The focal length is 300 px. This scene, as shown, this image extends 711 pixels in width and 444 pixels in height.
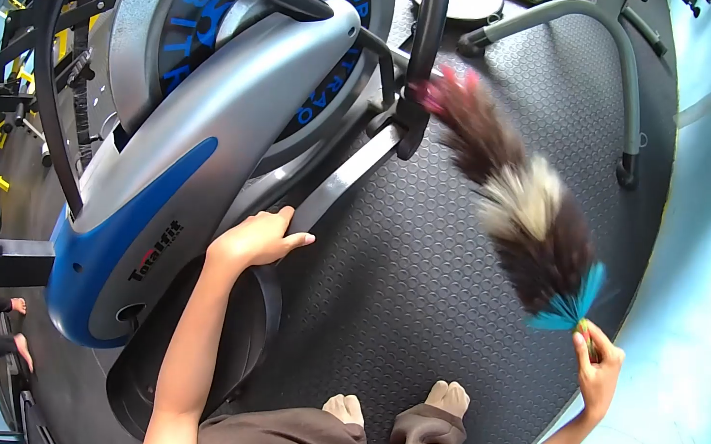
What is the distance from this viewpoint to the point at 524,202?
276 millimetres

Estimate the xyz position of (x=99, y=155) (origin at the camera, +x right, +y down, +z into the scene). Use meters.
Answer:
(-0.298, -0.074, 0.247)

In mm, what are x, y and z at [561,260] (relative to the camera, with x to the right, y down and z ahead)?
(209, 41, 249)

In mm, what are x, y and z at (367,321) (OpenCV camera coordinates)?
(23, 185, 532)

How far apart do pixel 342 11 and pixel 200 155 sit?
0.242m

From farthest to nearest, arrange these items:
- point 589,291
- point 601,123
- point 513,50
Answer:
point 513,50
point 601,123
point 589,291

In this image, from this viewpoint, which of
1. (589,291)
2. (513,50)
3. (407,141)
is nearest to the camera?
(589,291)

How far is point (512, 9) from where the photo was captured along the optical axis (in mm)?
572

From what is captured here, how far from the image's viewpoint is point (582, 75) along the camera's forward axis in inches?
20.30

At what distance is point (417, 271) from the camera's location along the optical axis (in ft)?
1.733

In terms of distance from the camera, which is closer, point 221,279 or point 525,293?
point 221,279

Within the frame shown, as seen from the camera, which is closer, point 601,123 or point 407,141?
point 407,141

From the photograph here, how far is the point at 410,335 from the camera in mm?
513

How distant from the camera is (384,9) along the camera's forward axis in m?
0.415

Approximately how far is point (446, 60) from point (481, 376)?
0.670m

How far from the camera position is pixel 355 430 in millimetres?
454

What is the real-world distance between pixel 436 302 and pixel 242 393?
1.531ft

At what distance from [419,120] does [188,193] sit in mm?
319

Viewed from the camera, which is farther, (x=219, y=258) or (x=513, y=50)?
(x=513, y=50)

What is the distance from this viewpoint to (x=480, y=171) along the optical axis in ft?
0.967

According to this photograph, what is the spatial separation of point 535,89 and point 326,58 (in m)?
0.499

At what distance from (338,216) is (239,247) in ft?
1.048

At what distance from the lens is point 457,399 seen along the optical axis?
1.498 feet
